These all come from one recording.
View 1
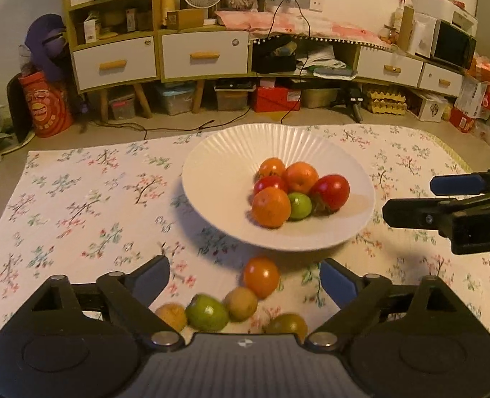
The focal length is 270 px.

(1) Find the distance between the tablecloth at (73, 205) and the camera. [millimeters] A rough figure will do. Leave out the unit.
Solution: 286
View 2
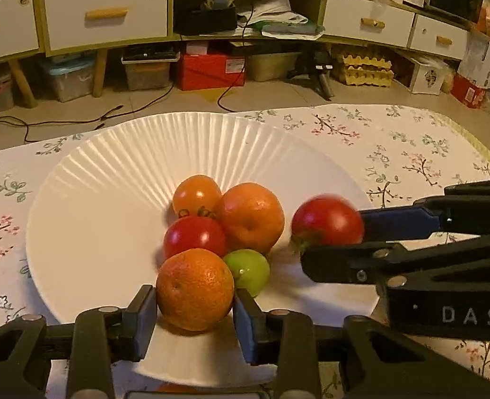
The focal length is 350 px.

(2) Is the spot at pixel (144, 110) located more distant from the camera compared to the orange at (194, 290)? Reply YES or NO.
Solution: YES.
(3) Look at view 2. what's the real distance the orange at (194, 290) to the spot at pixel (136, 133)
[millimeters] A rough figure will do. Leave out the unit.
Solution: 145
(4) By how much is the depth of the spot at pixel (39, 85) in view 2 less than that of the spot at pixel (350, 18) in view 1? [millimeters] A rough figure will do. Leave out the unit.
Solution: 196
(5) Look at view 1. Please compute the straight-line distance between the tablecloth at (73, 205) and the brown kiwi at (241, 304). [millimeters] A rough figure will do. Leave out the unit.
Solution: 241
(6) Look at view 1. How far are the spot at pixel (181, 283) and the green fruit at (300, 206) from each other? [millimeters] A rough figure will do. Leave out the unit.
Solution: 133
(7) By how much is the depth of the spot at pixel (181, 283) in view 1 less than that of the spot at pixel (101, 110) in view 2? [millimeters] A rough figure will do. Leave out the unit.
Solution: 748
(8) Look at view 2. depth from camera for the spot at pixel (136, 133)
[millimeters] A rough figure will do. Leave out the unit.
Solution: 246
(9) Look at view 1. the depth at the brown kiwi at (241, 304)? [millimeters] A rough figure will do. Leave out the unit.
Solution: 197
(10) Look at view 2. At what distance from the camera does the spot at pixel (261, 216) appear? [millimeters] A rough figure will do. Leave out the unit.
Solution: 202
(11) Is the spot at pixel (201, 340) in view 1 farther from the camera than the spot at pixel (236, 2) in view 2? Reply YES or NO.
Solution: NO.
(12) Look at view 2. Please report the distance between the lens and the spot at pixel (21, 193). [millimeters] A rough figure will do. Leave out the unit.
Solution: 235
